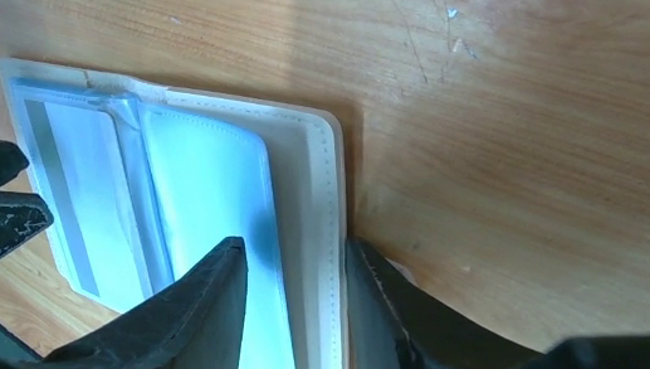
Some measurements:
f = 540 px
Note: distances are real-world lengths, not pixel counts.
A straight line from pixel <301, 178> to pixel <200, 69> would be 4 cm long.
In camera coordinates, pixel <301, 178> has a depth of 15 cm.
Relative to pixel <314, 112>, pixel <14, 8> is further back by 6 cm.
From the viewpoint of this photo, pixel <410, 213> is 14 cm away.
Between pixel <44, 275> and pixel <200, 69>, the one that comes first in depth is pixel <200, 69>.
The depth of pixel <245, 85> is 15 cm.
